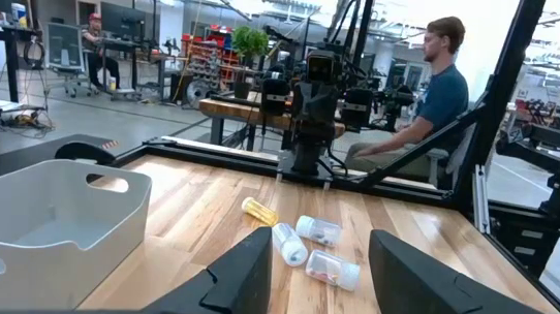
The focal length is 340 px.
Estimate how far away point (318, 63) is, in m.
0.58
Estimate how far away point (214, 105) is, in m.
1.75
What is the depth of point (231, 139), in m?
2.15
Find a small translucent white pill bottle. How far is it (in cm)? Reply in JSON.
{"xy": [330, 269], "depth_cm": 42.3}
